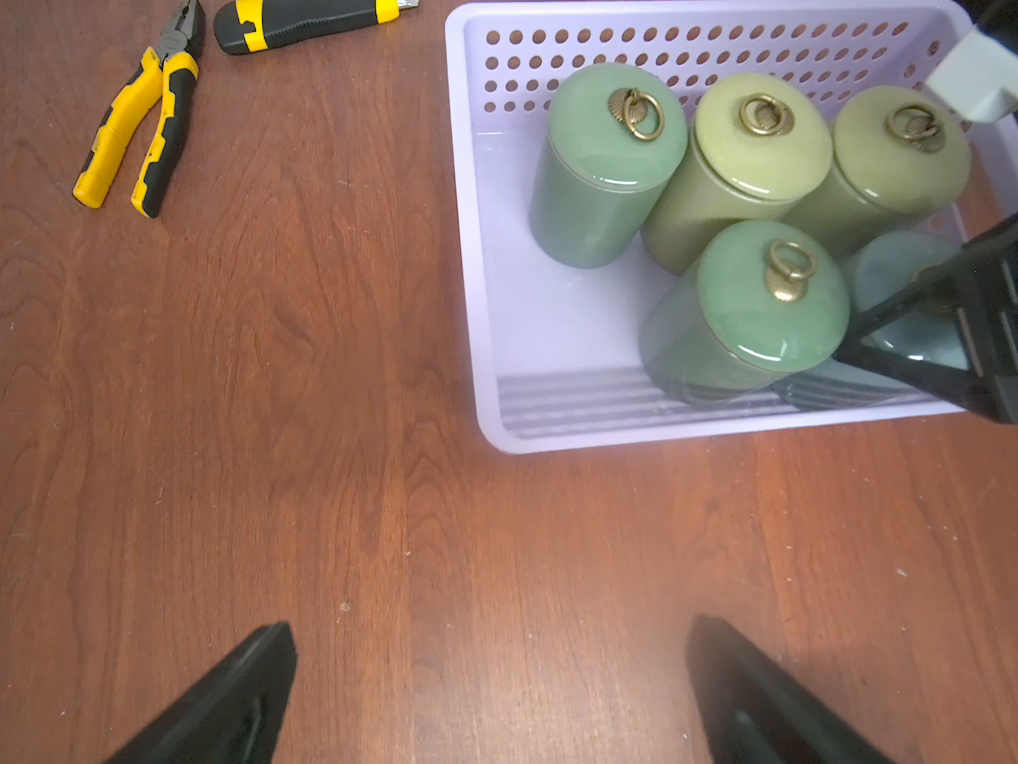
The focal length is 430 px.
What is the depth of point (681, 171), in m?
0.259
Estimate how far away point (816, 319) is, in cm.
20.9
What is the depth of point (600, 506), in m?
0.275
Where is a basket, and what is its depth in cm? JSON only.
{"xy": [565, 391], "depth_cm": 29.0}
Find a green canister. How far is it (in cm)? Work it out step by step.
Pixel: (616, 131)
Edges: (542, 153), (667, 180)
Apparent size = √((667 - 542)² + (180 - 153)²) = 128 px
Physical size ≈ 7.2 cm
Distance from the camera = focal length × physical size / apparent size = 430 × 7.2 / 128 = 24.2 cm
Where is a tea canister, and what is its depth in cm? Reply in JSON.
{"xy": [756, 160], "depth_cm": 23.2}
